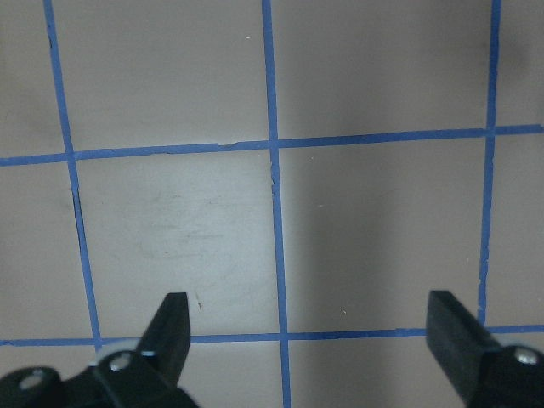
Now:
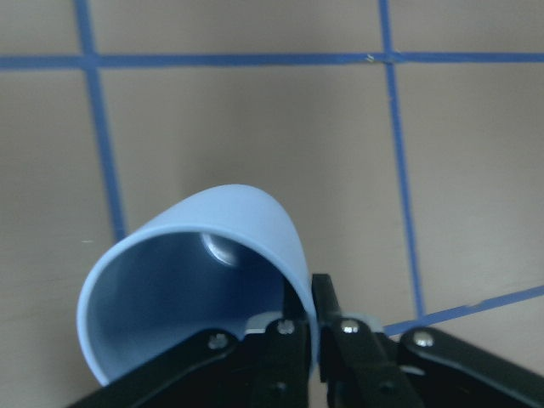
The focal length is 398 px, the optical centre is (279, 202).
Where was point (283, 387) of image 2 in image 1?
on the gripper
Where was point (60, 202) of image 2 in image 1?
[233, 11]
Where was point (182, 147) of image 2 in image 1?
out of view
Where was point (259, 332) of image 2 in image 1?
on the gripper
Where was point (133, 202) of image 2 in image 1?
[276, 14]
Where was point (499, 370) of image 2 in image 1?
on the gripper
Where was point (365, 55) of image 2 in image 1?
out of view
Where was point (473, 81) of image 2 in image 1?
out of view
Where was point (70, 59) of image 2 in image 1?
out of view
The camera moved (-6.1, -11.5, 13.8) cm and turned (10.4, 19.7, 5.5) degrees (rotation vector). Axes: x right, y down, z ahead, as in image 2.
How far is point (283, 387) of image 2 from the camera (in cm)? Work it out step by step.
In image 1: it moves with the camera, so can't triangulate
Depth ≈ 8.1 cm
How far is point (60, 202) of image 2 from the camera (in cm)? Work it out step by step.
In image 1: (233, 11)
Lens distortion: small
Without the rotation = (233, 11) rotated by (-10.4, -19.7, -5.5) degrees = (75, 91)
Shift in y = 91 - 202 = -111 px
Pixels from centre = 91 - 202 = -111 px
Depth = (focal length × move down - pixels from centre × move ahead) / shift = (398 × (-11.5) - (-111) × 13.8) / (-111) = (-4577 - (-1531.8)) / (-111) = -3045.2 / (-111) = 27.4 cm
